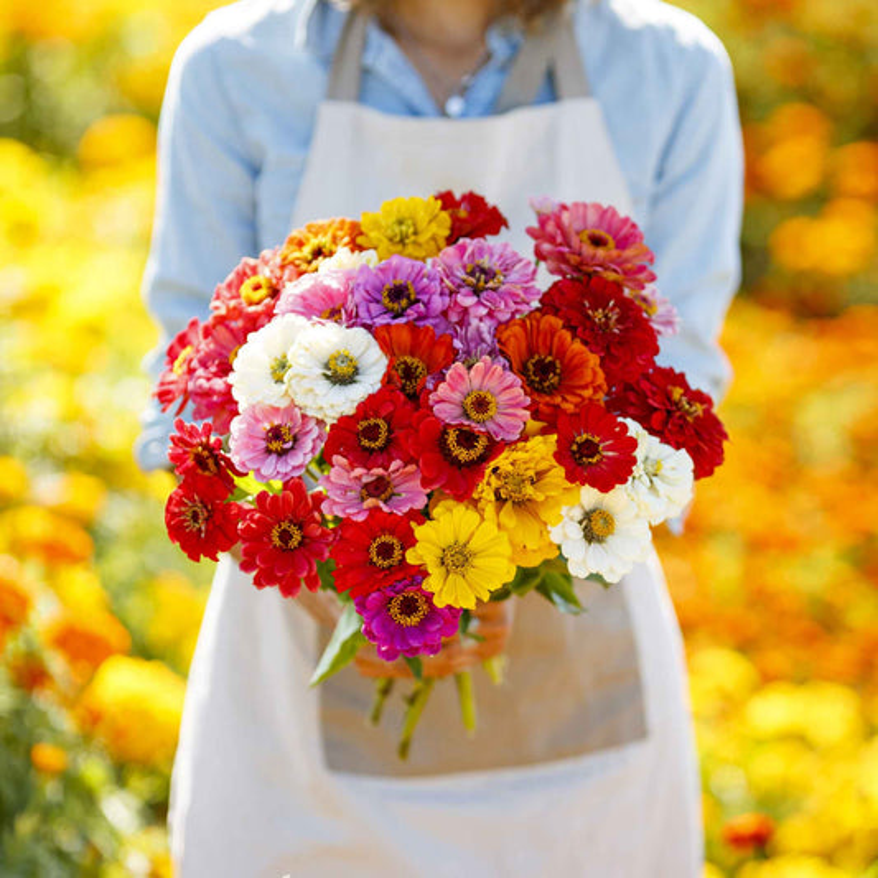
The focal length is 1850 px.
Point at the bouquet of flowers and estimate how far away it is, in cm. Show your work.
Location: (434, 424)
Endpoints: (182, 473), (681, 374)
Apparent span = sqrt((681 - 182)^2 + (473 - 374)^2) = 509 px
True span ≈ 29.6 cm
Depth = focal length * true span / apparent span = 1850 * 29.6 / 509 = 107.6 cm
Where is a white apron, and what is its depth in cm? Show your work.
Location: (565, 676)
Endpoints: (427, 873), (532, 37)
Apparent span = sqrt((532 - 427)^2 + (873 - 37)^2) = 843 px
True span ≈ 63.8 cm
Depth = focal length * true span / apparent span = 1850 * 63.8 / 843 = 140.0 cm
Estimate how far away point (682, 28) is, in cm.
140.6
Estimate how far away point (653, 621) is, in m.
1.428
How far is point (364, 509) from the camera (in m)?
1.050
